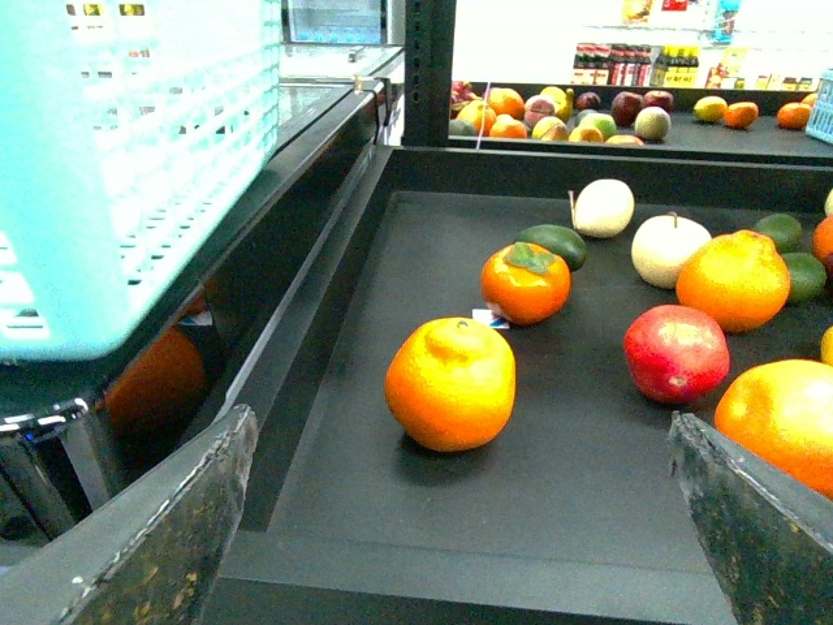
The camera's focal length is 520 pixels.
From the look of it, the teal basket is 216 millimeters from the camera.
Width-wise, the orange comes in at 99 millimeters.
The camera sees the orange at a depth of 369 millimeters.
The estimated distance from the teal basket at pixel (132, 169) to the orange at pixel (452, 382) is 236 millimeters.
